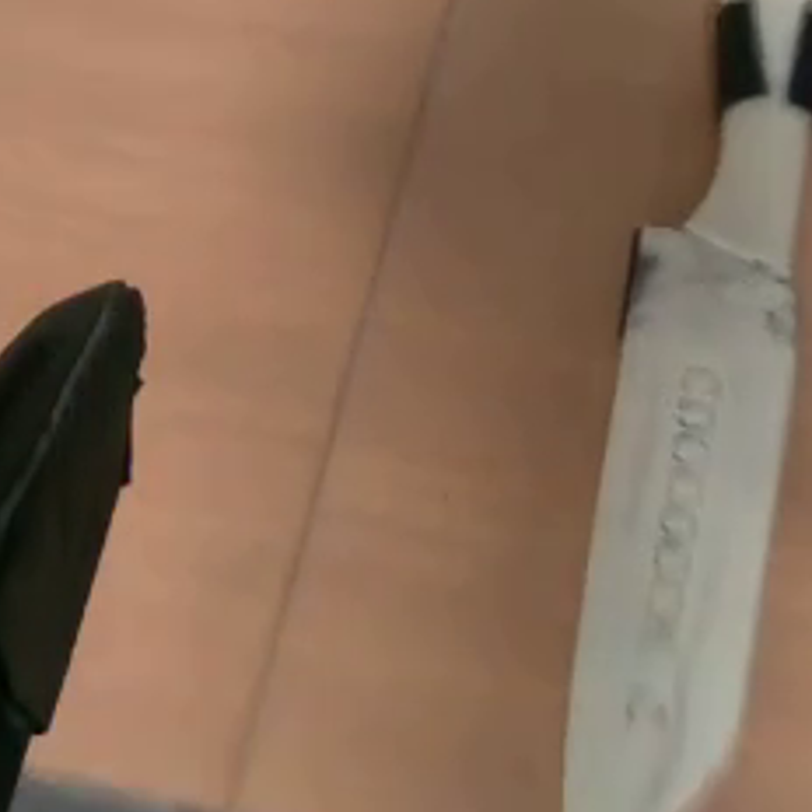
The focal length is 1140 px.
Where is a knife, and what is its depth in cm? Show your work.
Position in the image: (708, 425)
Edges: (619, 367), (792, 393)
Apparent size = √((792 - 619)² + (393 - 367)²) = 175 px
Real size ≈ 4.4 cm
Depth = focal length × real size / apparent size = 1140 × 4.4 / 175 = 28.7 cm
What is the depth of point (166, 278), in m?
0.32
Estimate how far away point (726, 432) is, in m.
0.28
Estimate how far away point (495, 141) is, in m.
0.32
